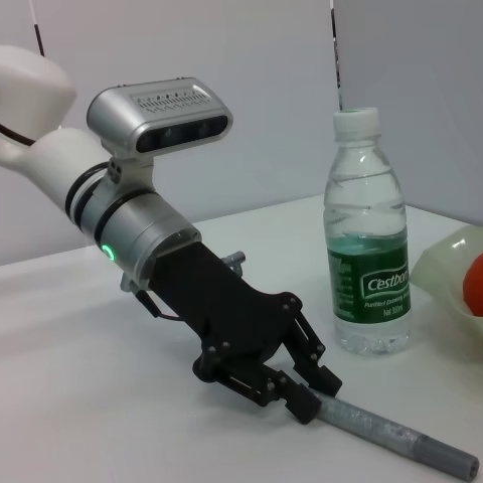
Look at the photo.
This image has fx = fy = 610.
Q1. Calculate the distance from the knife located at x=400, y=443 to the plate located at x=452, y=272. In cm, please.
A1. 19.0cm.

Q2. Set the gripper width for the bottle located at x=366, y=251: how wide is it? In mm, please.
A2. 59mm.

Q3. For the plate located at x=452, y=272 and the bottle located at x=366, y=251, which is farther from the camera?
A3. The plate.

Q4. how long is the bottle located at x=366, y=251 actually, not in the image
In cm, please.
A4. 17.6cm.

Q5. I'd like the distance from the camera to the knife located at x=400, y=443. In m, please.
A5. 0.341m.

